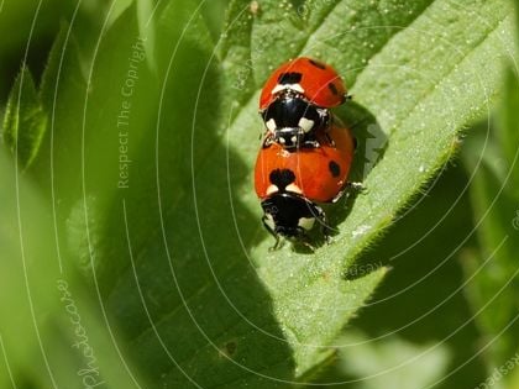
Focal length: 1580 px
grip width for the mating ladybird pair at (302, 147):
5mm
the insect at (302, 183) camera depth:
91mm
the upper ladybird at (300, 101) → the insect at (302, 183) length:
5mm
